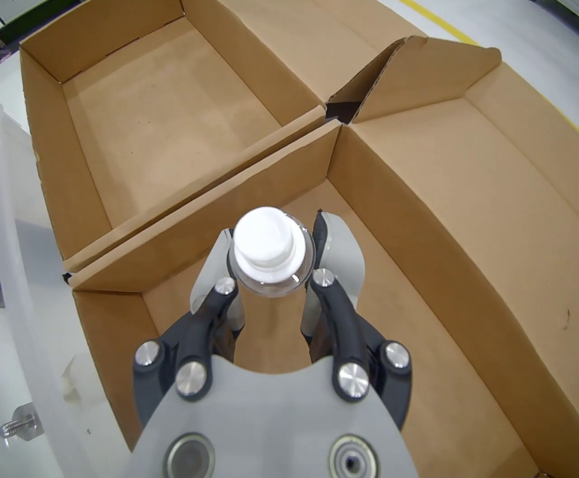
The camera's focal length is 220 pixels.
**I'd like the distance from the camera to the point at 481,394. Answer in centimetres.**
~15.4 centimeters.

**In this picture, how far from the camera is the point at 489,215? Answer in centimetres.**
~14.2 centimeters.

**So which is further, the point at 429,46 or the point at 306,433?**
The point at 429,46.

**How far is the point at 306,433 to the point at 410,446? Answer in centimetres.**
~18.0 centimeters.

